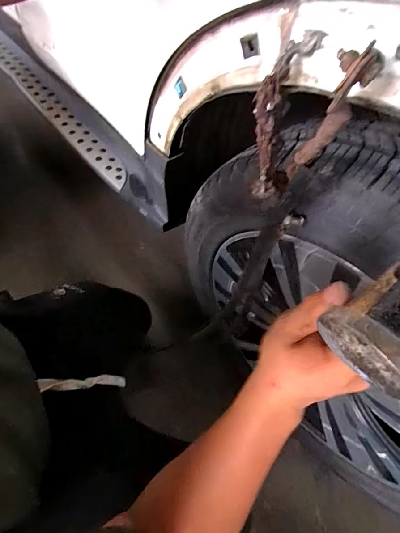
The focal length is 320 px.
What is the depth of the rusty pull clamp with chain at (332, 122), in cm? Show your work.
Edges: (372, 40), (263, 199)
True size ≈ 16.7 cm
Size in the image = sqrt((372 - 263)^2 + (199 - 40)^2) = 193 px
Depth = focal length * true size / size in the image = 320 * 16.7 / 193 = 27.7 cm
